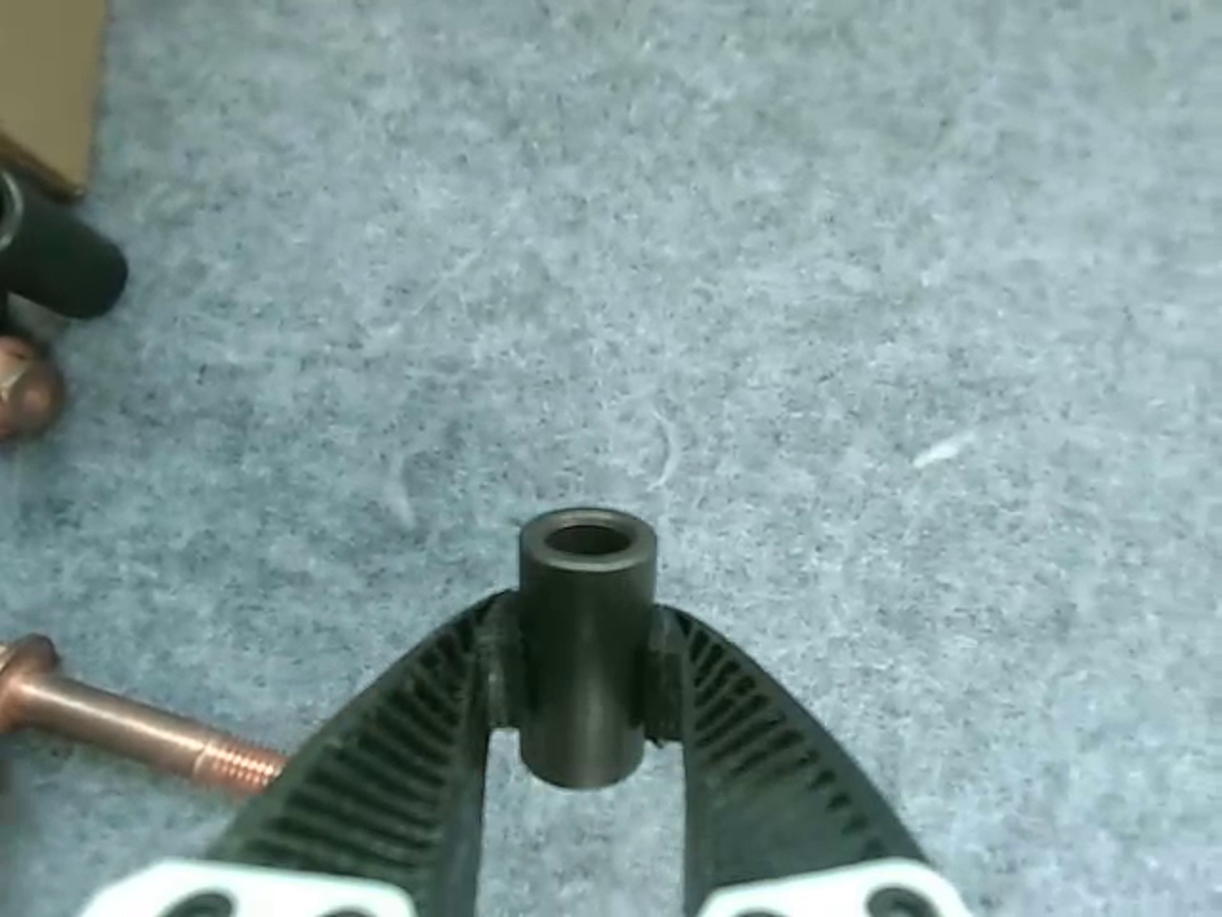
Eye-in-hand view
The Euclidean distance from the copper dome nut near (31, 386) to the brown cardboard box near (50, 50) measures 6 cm.
